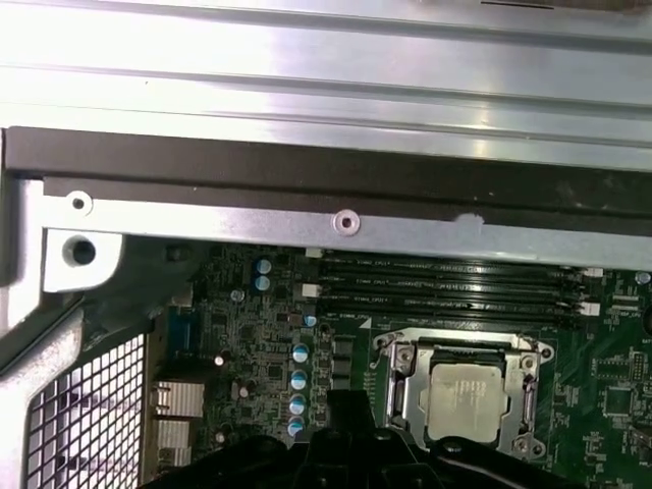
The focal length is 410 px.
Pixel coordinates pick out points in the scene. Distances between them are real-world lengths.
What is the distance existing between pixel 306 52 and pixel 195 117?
7.8 centimetres

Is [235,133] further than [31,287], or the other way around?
[235,133]

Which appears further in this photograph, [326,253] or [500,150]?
[500,150]

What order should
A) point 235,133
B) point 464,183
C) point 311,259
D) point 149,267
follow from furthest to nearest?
1. point 235,133
2. point 311,259
3. point 149,267
4. point 464,183

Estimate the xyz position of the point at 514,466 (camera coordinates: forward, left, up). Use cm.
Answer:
(9.8, -4.7, -5.4)

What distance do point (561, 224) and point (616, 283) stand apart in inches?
7.76

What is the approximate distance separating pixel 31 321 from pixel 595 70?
12.12 inches

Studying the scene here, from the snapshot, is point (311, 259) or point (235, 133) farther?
point (235, 133)

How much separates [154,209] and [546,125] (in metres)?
0.25

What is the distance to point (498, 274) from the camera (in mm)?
224

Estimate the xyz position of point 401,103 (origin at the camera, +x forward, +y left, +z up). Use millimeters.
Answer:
(247, -48, 89)

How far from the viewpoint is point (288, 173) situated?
7.4 centimetres

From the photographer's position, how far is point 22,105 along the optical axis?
241 mm

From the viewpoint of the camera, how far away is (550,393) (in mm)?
229

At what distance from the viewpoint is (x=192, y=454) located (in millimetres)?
213

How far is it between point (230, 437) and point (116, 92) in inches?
8.42

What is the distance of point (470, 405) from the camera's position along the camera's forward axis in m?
0.22

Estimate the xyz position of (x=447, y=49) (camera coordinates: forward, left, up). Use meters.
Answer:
(0.245, -0.076, 0.122)

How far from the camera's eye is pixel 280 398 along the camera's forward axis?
8.90 inches

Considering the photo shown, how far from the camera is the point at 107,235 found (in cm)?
7.7

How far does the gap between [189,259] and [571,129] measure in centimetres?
23.9

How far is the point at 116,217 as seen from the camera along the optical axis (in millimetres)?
75

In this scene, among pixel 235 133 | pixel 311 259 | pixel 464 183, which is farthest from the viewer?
pixel 235 133
